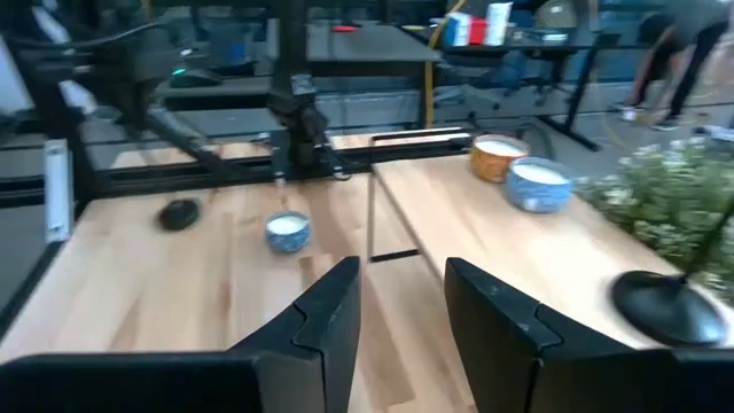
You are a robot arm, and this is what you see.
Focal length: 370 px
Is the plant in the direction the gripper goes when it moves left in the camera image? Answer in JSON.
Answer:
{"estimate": "no"}
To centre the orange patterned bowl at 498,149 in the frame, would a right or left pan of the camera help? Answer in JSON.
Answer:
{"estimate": "right"}
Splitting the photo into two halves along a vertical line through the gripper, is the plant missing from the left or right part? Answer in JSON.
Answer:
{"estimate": "left"}
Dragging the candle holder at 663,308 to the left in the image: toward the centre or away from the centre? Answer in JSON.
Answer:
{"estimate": "toward the centre"}
